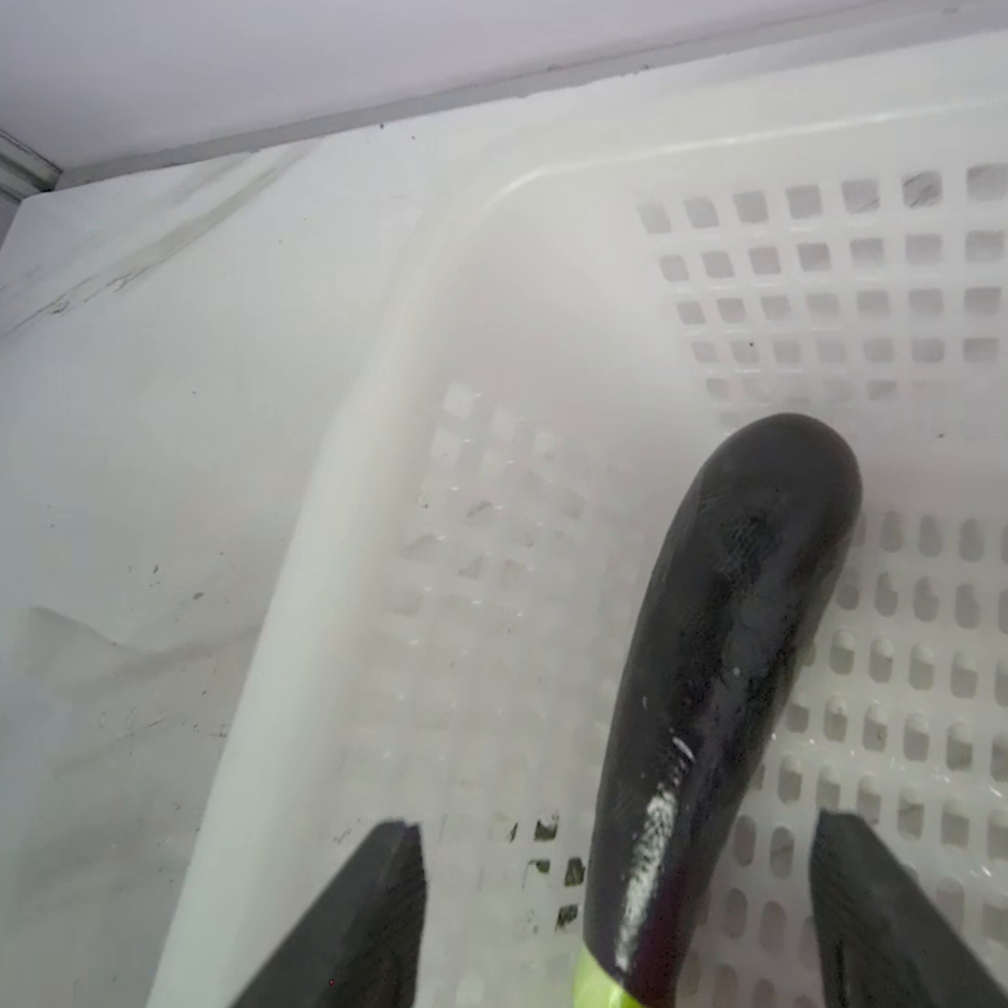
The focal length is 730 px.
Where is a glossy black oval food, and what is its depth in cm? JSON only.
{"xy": [768, 512], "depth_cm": 16.7}
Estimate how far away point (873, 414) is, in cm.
18.9
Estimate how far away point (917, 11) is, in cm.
24.9
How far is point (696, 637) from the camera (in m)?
0.17
